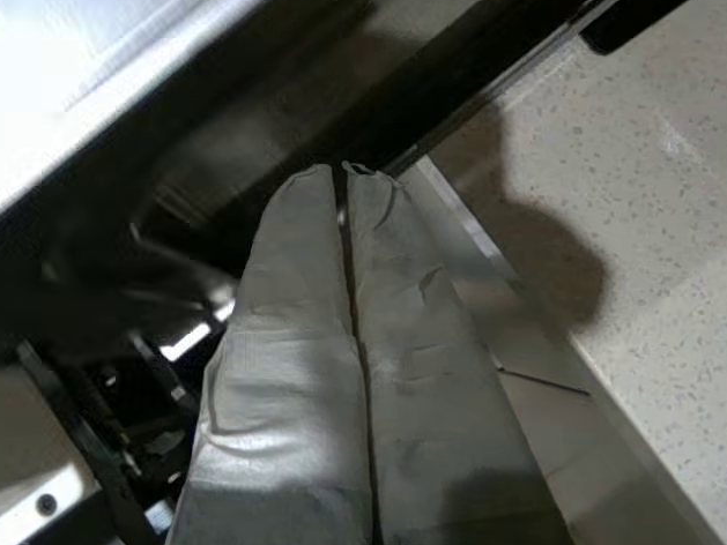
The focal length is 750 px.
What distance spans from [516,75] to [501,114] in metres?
0.02

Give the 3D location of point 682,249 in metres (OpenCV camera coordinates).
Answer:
(0.150, -0.011, 0.375)

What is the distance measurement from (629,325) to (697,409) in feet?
0.16

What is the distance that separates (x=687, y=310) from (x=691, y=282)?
0.01 metres

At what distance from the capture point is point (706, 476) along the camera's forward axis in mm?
369

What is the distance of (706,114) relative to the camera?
14.90 inches

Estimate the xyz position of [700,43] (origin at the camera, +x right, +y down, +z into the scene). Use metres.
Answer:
(0.163, -0.113, 0.381)

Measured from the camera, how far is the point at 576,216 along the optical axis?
37.7 cm

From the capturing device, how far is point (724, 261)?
0.37 meters

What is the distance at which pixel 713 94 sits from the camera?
37.9 centimetres

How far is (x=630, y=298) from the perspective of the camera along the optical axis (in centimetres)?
37.4

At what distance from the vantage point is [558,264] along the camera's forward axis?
37.5cm

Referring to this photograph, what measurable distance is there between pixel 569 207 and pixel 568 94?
0.06 metres

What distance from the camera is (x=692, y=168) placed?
0.38 m

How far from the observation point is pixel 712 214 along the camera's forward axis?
0.38m

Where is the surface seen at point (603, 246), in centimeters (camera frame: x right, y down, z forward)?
(11.4, -1.3, 37.5)
